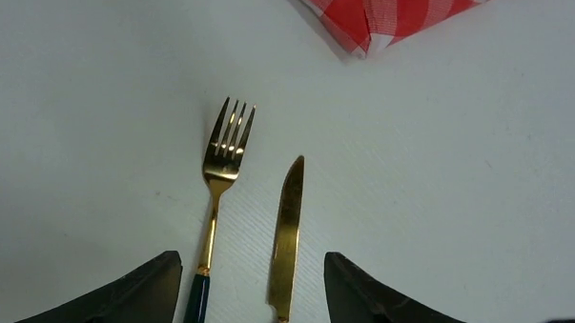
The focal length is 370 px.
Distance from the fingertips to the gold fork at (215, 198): 9.7 centimeters.
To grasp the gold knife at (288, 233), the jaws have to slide right.
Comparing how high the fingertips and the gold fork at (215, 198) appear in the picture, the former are lower.
